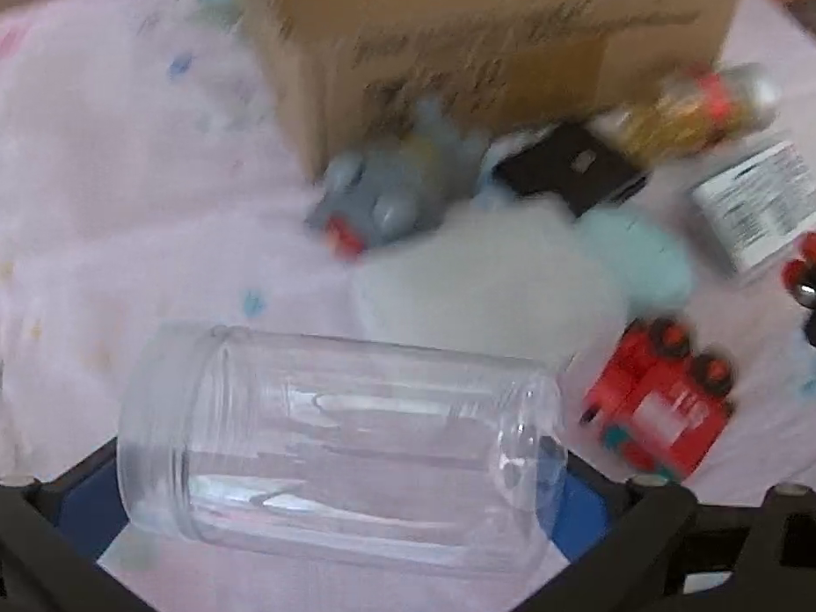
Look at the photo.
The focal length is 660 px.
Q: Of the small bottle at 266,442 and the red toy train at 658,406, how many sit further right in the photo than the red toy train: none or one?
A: none
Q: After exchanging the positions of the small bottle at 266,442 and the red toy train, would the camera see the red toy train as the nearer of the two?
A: yes
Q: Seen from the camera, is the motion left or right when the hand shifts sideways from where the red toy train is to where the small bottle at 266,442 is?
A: left
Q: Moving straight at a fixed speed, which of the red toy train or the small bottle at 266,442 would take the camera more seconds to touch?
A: the red toy train
